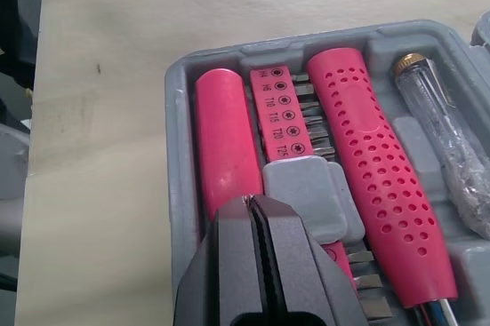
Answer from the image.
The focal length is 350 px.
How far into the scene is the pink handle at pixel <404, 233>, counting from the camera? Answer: 10.4 cm.
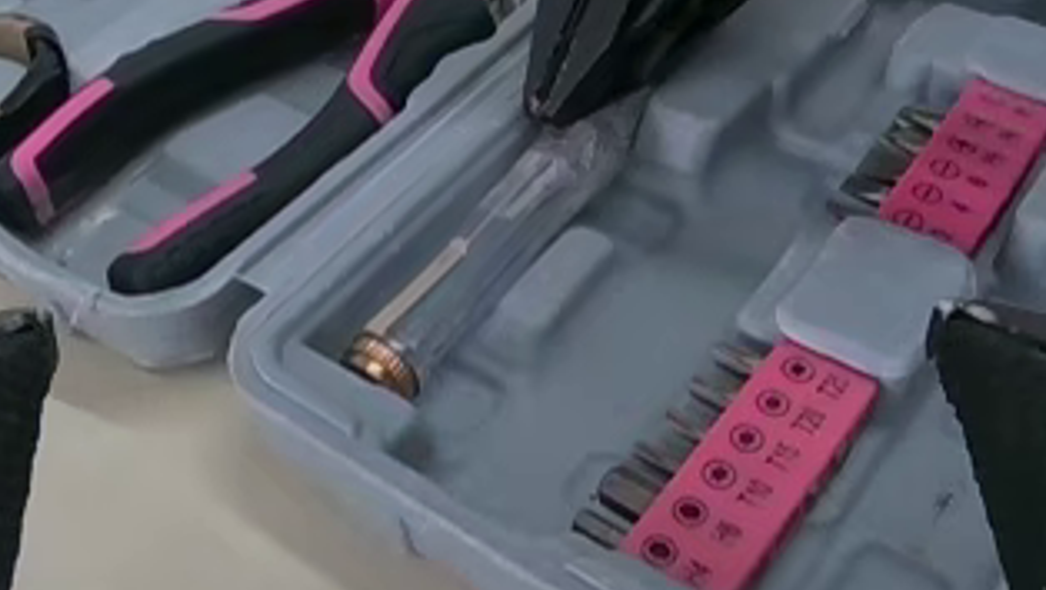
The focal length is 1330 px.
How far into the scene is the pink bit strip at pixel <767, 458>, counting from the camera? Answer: 18.2 cm.
